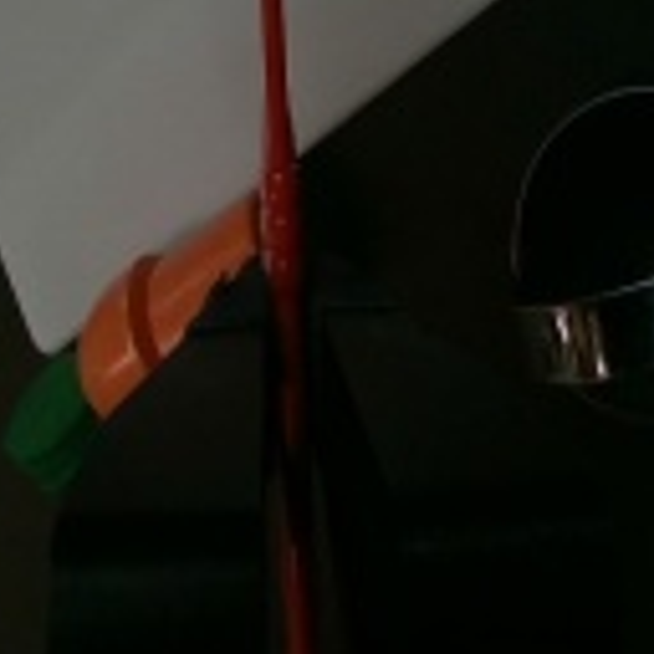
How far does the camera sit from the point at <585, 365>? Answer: 15.4 cm
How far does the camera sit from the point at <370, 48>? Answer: 21.9 cm
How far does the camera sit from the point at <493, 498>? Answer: 7.7 cm
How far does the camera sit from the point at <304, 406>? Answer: 11.7 cm
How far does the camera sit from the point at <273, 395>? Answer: 10.3 cm
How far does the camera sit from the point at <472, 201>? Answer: 21.8 cm
